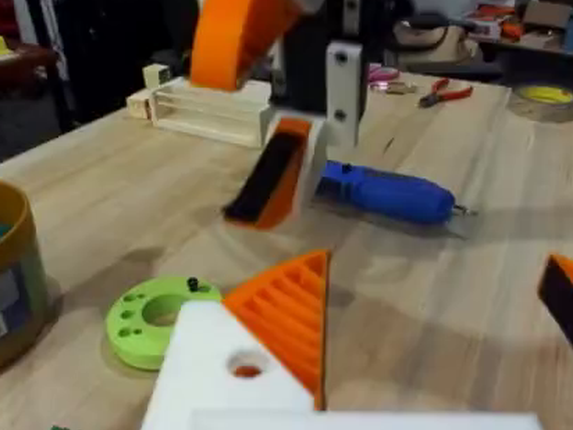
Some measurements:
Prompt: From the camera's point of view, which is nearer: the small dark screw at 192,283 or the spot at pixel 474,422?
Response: spot at pixel 474,422

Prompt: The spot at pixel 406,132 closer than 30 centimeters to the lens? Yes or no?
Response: No

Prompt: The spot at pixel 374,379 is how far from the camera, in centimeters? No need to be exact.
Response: 35

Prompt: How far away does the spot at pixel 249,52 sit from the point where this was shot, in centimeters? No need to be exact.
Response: 21

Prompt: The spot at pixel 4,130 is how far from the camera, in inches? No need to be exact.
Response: 119

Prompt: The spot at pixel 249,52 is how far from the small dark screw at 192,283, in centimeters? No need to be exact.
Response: 24

